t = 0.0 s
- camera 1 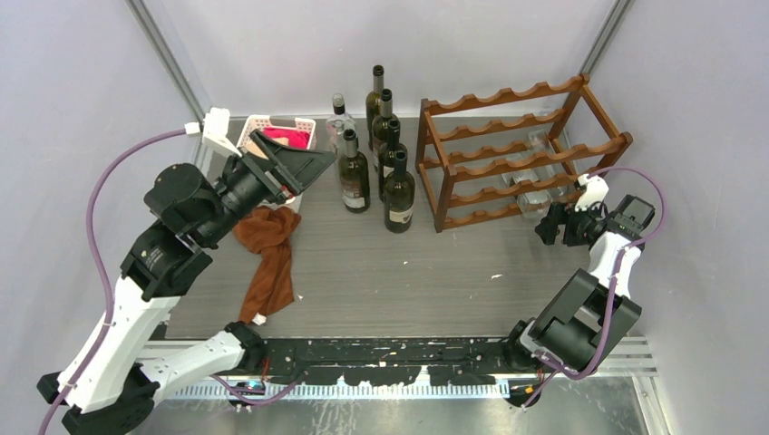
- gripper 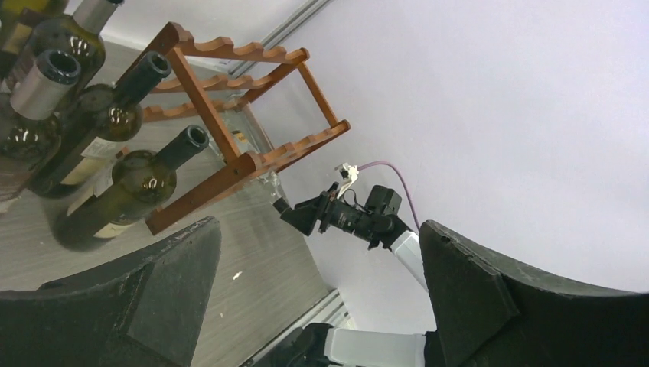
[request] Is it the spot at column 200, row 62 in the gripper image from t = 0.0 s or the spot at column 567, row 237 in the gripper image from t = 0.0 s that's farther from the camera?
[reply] the spot at column 200, row 62 in the gripper image from t = 0.0 s
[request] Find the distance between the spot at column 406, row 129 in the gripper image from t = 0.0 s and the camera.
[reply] about 82cm
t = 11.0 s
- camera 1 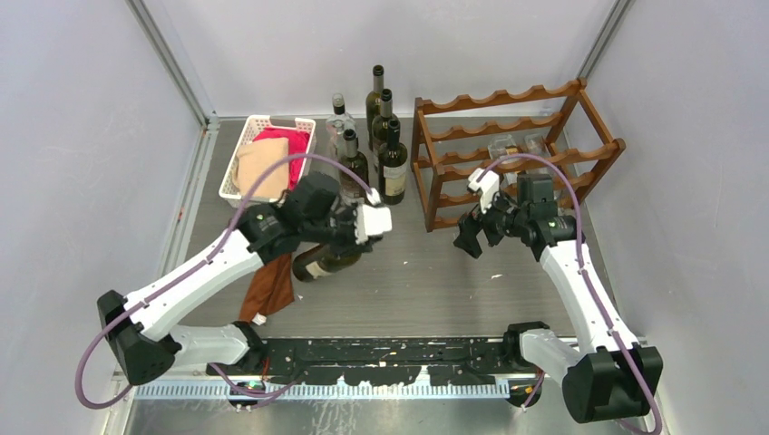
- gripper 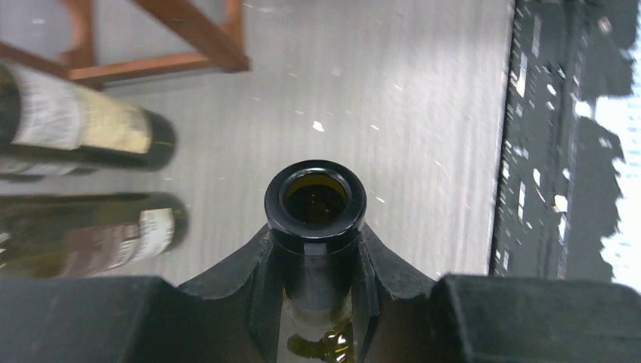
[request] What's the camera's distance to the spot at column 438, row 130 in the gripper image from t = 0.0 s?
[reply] about 78cm
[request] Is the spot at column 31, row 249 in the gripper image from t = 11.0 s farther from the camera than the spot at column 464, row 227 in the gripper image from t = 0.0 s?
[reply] nope
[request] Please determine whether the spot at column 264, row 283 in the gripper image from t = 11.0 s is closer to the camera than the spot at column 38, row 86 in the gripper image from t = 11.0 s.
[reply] yep
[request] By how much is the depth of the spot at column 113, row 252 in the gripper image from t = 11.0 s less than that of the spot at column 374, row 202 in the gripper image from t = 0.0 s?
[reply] 42cm
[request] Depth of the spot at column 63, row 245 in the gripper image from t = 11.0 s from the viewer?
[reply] about 24cm
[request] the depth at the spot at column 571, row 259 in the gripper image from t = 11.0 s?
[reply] about 32cm
